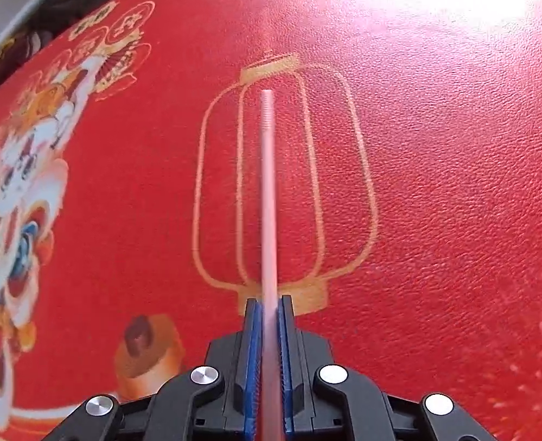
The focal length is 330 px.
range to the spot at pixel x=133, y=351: 15.1 cm
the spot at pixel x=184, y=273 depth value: 15.8 cm
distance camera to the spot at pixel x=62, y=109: 28.9 cm
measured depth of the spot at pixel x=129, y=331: 15.7 cm
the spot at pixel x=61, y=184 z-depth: 23.2 cm
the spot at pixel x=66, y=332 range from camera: 17.3 cm
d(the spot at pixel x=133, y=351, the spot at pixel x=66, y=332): 6.1 cm
